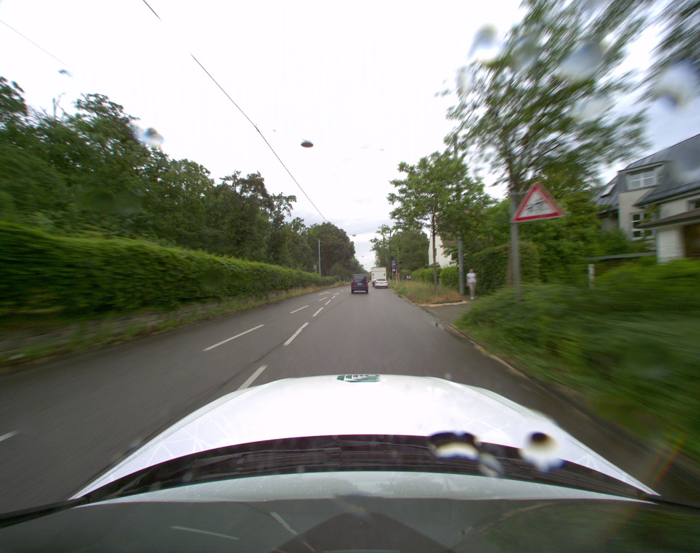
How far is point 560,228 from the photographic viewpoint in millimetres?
15817

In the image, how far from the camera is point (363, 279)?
950 inches

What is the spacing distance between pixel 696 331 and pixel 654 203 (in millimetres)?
20491

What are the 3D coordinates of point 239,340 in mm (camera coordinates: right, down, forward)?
(-2775, 1569, 6328)

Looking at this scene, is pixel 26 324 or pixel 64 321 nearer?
pixel 26 324

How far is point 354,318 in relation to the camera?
9.76 m

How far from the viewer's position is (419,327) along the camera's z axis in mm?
7750

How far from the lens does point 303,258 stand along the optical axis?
64.8m

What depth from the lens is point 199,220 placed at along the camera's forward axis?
23853 millimetres

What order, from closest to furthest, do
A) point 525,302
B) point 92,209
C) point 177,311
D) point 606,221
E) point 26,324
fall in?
point 525,302 → point 26,324 → point 177,311 → point 92,209 → point 606,221

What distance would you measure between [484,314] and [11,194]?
18.5 metres

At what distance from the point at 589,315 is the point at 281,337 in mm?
6041

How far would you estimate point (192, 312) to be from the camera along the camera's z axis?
1027cm

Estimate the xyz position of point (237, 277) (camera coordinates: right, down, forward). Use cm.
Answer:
(-611, 15, 1359)

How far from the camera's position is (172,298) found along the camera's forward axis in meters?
9.93

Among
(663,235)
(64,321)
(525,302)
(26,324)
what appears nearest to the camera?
(525,302)

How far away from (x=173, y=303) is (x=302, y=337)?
19.1ft

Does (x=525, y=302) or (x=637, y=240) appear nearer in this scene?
(x=525, y=302)

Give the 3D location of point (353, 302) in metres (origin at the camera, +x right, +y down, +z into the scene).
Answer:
(-0.10, 1.63, 15.50)

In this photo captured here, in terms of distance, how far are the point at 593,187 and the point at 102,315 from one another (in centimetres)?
1273

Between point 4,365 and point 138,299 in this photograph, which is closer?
point 4,365

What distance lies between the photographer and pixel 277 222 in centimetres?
3997

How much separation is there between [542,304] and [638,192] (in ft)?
67.1
